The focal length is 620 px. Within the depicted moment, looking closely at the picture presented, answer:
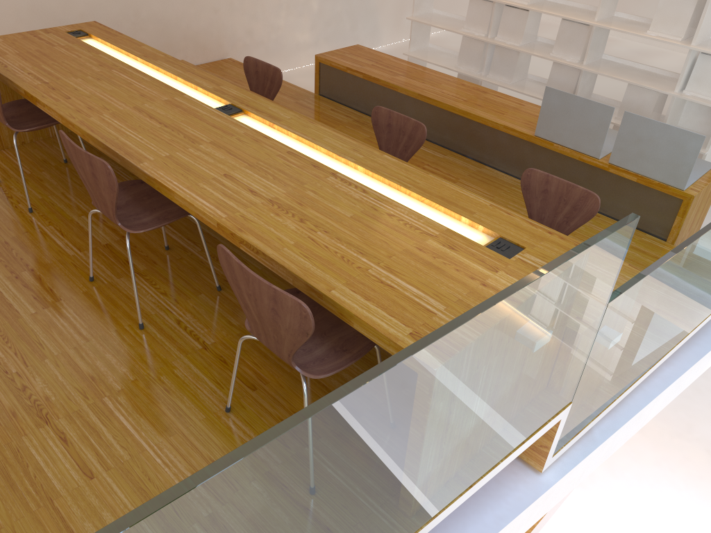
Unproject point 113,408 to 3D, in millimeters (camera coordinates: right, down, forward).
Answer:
(-810, 476, 2062)

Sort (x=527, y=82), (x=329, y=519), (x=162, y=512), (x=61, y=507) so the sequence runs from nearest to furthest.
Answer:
(x=162, y=512), (x=329, y=519), (x=61, y=507), (x=527, y=82)

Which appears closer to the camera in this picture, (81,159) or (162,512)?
(162,512)

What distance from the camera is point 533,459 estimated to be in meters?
2.37

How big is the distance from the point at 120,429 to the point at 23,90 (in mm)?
1668

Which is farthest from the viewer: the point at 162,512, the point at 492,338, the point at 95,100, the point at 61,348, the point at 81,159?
the point at 95,100

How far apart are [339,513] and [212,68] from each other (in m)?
5.24

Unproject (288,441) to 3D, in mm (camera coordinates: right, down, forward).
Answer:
(-118, 306, 1080)

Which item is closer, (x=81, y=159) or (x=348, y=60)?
(x=81, y=159)

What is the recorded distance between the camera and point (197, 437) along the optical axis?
1982mm

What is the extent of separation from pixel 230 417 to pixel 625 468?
426 cm

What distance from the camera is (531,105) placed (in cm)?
449

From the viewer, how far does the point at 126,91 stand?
2754 mm

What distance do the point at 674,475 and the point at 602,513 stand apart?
30.8 inches

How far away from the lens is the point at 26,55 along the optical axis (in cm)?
309

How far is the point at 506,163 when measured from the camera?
4.29m

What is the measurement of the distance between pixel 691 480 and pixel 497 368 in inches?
178

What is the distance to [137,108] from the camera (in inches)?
103

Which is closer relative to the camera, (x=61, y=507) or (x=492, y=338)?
(x=492, y=338)

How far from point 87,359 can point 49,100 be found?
117 centimetres

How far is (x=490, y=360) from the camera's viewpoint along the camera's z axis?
59.5 inches

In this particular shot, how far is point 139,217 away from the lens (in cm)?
235

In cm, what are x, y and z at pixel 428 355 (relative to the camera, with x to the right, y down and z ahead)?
(15, 19, 128)
